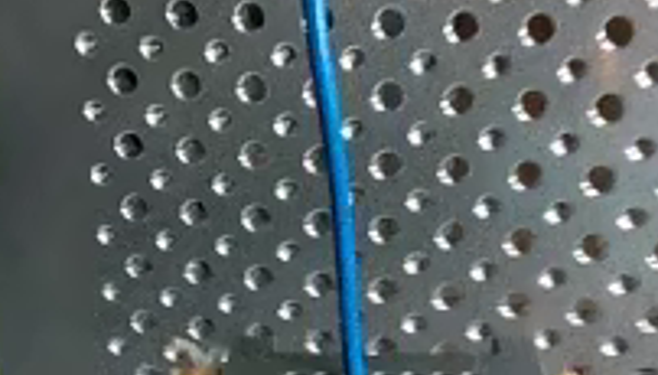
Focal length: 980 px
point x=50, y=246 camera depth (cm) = 32
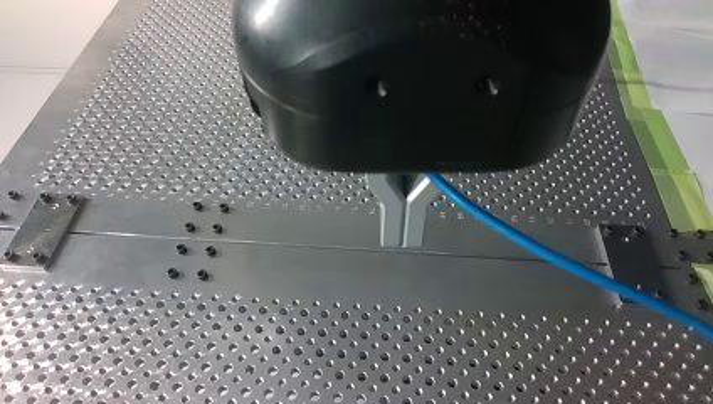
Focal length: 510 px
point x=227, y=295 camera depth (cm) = 51
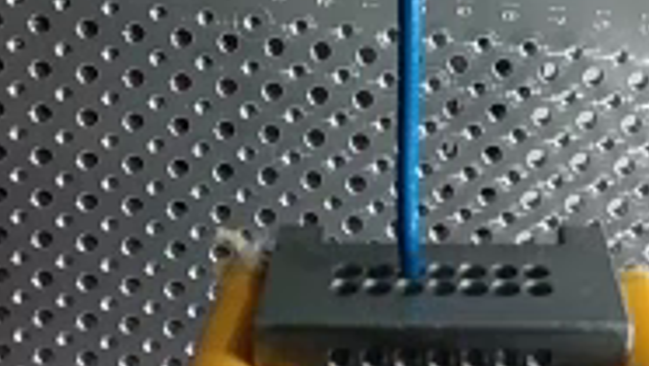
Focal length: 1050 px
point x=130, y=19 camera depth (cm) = 46
